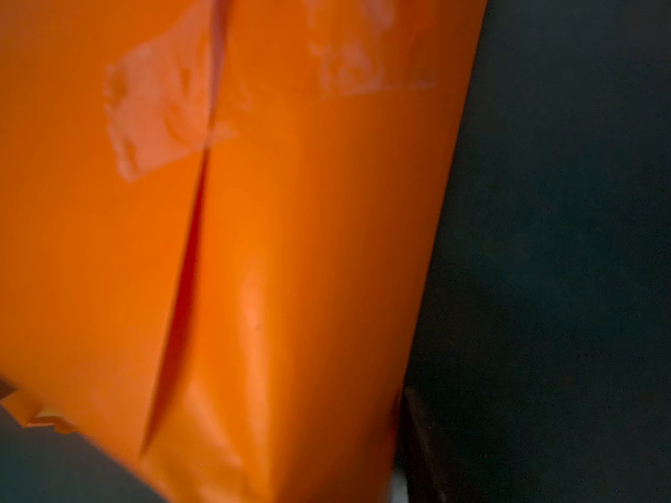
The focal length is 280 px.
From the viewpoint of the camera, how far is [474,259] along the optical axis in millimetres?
102

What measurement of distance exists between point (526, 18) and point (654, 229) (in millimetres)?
85

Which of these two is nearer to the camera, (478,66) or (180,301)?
(180,301)

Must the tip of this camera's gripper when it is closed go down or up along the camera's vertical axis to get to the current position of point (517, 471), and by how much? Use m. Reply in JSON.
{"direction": "down", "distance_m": 0.023}

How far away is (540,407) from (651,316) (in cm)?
4.4

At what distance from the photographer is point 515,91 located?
0.10m

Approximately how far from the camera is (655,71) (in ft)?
0.28

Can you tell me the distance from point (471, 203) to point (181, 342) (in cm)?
10.0

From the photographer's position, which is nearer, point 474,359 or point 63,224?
point 63,224

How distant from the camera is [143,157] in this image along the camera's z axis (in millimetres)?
65

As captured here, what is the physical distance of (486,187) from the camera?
0.334 ft

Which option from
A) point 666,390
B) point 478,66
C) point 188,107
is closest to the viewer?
point 188,107

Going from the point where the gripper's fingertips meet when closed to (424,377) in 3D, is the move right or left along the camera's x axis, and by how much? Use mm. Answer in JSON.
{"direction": "right", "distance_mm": 28}

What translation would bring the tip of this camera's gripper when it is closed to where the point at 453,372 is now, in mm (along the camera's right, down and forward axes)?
(38, -6, 7)

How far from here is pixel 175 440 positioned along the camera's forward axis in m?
0.07

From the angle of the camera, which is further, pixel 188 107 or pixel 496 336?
pixel 496 336

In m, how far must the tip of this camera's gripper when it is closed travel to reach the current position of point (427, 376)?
0.03

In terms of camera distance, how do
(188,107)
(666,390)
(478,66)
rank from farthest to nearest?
(478,66), (666,390), (188,107)

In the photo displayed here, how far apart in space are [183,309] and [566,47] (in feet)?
0.48

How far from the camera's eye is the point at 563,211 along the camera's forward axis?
9.2cm

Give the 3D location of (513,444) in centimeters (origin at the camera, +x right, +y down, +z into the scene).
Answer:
(6.1, 6.2, 9.4)

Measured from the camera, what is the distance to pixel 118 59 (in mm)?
68

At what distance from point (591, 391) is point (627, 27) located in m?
0.12

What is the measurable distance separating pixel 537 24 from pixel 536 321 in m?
0.10

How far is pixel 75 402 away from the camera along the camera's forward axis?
0.271ft

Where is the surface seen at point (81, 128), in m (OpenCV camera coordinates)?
(-0.063, -0.029, 0.075)

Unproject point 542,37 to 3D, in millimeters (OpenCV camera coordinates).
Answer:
(78, -76, 98)
